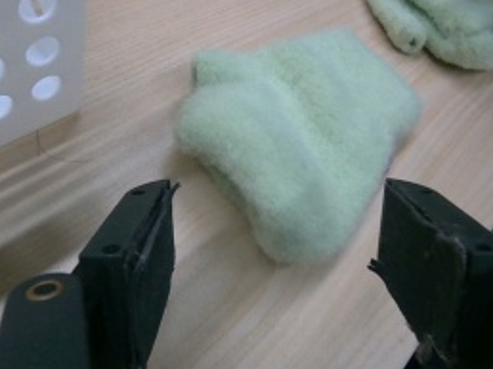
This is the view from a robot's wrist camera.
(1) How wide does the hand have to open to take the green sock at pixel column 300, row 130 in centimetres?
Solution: 8.3
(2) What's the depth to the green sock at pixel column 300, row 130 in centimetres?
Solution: 14.8
